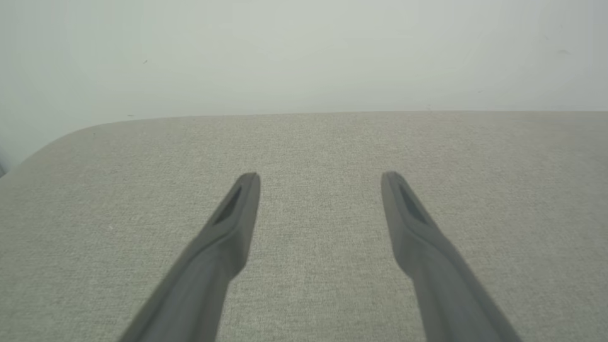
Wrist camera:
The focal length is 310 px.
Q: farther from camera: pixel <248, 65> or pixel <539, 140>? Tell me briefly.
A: In this photo, of pixel <248, 65> and pixel <539, 140>, the more distant one is pixel <248, 65>.
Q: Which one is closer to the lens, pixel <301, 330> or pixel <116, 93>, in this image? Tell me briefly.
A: Depth-wise, of pixel <301, 330> and pixel <116, 93>, the nearer is pixel <301, 330>.
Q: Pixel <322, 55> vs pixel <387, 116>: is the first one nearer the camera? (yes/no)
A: No
